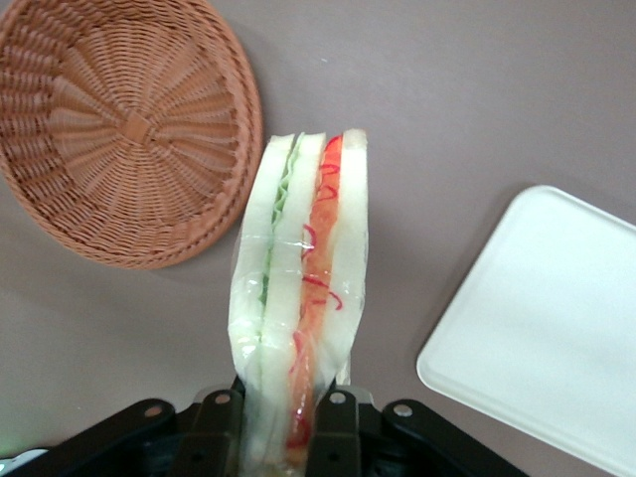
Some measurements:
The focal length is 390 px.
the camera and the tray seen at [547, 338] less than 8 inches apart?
no
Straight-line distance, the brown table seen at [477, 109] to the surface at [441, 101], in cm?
3.7 centimetres
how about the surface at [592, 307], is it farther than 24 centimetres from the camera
yes
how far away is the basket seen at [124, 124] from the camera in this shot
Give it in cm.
41.9 centimetres
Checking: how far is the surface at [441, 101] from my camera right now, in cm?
39.5 centimetres
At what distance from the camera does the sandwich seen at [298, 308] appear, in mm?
138 millimetres
